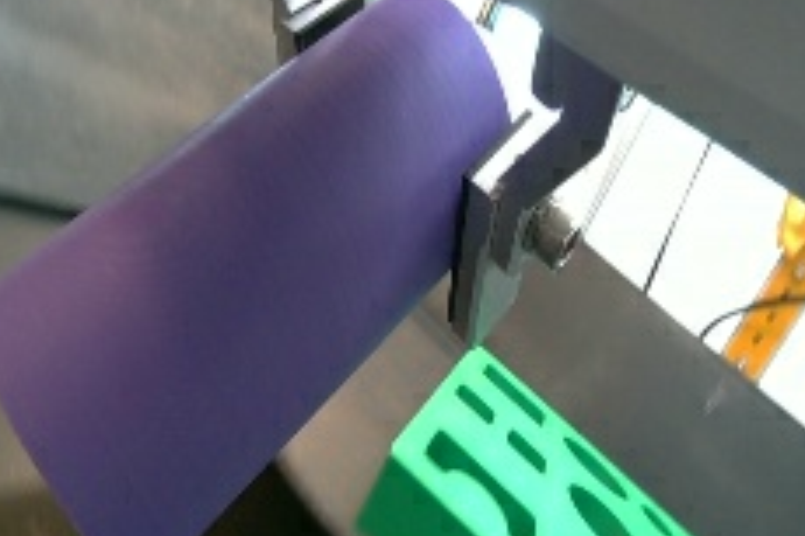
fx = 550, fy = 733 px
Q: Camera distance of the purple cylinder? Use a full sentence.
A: From the lens, the purple cylinder is about 90 millimetres away.
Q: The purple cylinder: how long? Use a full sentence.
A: Judging from the image, the purple cylinder is about 105 millimetres long.
